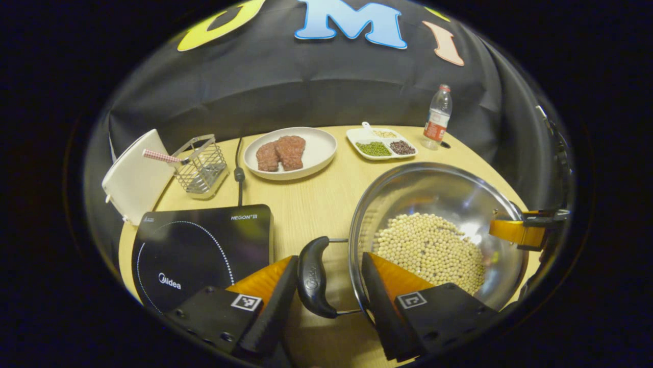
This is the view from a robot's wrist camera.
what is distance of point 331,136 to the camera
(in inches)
approximately 15.4 inches
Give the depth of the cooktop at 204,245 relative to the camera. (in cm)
approximately 13.9 centimetres
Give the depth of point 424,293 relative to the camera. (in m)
approximately 0.062 metres
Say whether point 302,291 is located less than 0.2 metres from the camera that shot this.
yes
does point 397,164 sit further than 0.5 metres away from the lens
no
